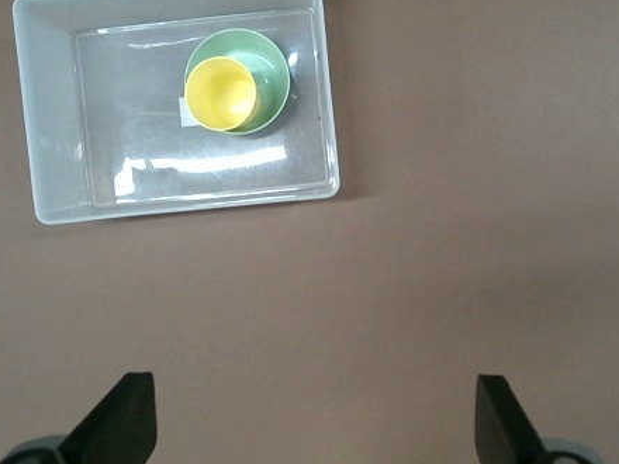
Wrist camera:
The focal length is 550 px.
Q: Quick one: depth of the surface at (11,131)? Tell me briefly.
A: It's roughly 0.686 metres from the lens.
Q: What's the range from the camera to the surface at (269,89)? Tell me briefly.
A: Approximately 0.639 metres.
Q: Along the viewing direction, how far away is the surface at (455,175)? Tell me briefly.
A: Somewhere near 0.648 metres.
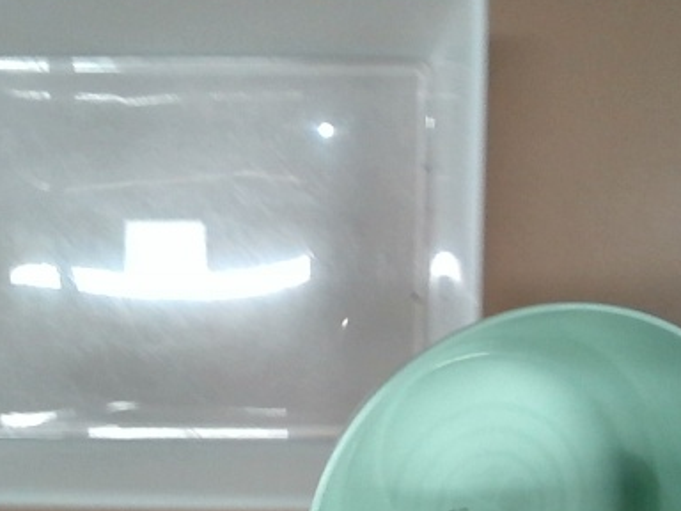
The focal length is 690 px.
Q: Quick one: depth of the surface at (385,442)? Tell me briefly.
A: It's roughly 0.188 metres from the lens.
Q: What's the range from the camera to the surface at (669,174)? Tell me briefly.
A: Approximately 0.398 metres.
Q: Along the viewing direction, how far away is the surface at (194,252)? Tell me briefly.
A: Somewhere near 0.400 metres.
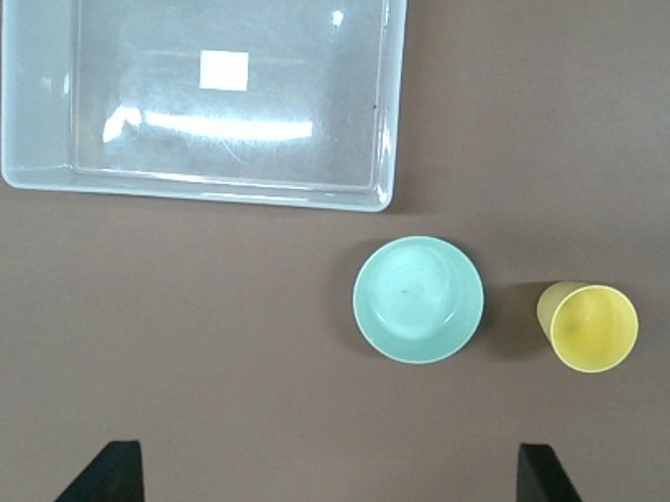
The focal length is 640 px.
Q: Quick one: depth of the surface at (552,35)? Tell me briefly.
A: It's roughly 0.588 metres from the lens.
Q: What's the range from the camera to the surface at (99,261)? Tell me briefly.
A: Approximately 0.639 metres.
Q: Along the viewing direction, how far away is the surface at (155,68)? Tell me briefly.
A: Somewhere near 0.611 metres.
